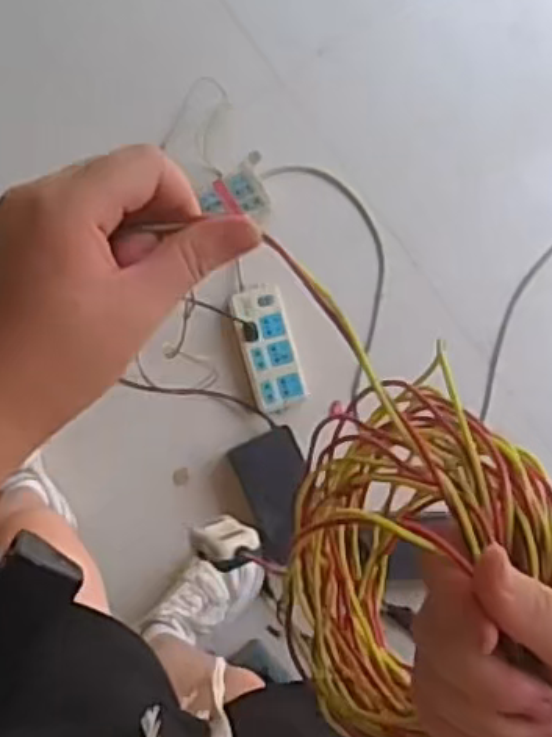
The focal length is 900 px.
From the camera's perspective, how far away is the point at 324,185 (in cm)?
130.5

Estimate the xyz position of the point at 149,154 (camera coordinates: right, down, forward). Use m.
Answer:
(-0.046, -0.078, 0.324)

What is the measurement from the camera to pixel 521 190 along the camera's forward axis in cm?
135.3

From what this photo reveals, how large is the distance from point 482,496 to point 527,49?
1.210 m

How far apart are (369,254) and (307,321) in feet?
0.459

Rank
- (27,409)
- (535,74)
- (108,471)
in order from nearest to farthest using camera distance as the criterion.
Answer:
1. (27,409)
2. (108,471)
3. (535,74)

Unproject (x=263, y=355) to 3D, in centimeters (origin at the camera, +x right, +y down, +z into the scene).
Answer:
(-1.7, -1.8, 125.7)

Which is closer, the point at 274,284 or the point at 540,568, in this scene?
the point at 540,568

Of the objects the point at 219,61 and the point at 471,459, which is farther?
the point at 219,61

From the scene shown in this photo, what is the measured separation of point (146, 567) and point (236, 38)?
0.770 metres

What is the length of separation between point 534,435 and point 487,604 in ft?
3.547

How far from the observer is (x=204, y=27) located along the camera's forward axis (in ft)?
4.308

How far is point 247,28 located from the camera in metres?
1.306

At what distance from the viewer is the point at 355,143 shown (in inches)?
52.23

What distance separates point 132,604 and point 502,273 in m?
0.712

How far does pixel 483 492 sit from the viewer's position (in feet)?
1.045

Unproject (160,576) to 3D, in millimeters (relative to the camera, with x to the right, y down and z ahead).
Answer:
(-160, 288, 1252)

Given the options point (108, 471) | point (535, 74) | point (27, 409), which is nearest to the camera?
point (27, 409)

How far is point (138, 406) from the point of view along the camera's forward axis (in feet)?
4.058

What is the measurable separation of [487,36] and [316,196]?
372mm

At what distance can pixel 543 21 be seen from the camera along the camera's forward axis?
4.458 ft

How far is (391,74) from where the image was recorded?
4.397 ft
